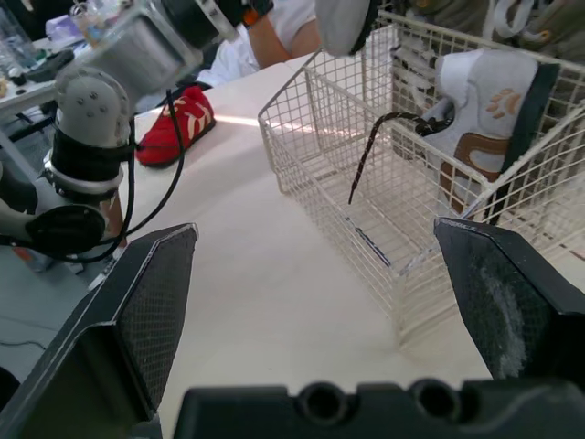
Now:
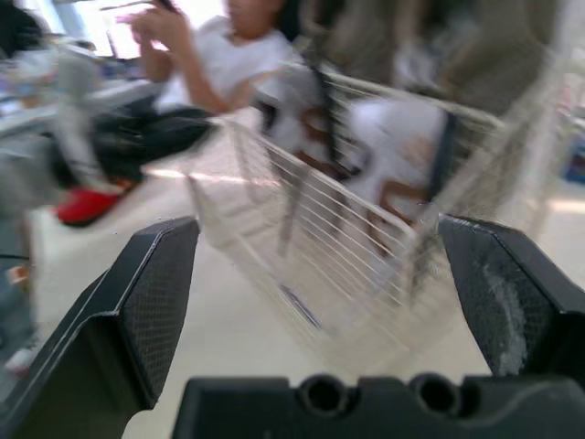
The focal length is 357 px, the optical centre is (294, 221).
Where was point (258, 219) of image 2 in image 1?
[326, 167]
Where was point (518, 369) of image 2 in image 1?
on the gripper
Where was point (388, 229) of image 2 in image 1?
[463, 180]
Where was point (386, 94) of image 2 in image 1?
[473, 44]
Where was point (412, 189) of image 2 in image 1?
[493, 142]
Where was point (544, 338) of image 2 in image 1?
on the gripper
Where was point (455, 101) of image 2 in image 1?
[551, 51]
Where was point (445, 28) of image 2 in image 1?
out of view
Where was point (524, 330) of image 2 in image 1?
on the gripper
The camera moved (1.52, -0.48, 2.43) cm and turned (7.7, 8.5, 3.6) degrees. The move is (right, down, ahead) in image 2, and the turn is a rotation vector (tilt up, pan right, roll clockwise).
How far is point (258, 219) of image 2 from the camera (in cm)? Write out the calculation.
In image 1: (326, 167)
Lens distortion: small
With the camera's turn undone = (326, 167) rotated by (-7.7, -8.5, -3.6) degrees = (271, 215)
Disparity in x = 271 - 258 = 13 px
Pixels from centre = 271 - 294 = -23 px
Depth = (focal length × move right - pixels from centre × move ahead) / disparity = (357 × 1.52 - (-23) × 2.43) / 13 = (542.64 - (-55.89)) / 13 = 598.53 / 13 = 46.0 cm
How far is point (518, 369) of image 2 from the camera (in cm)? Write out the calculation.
In image 1: it moves with the camera, so can't triangulate
Estimated depth ≈ 6.7 cm
